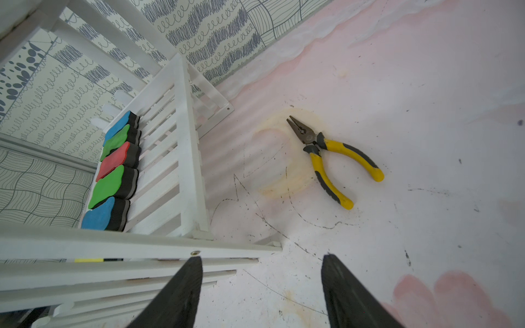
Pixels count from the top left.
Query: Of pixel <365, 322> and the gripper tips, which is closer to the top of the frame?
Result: the gripper tips
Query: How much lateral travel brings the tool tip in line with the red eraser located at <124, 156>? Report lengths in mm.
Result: 181 mm left
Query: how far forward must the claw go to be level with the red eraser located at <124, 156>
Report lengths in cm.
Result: 15.6 cm
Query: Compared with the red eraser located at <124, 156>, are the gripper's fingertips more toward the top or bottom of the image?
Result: bottom
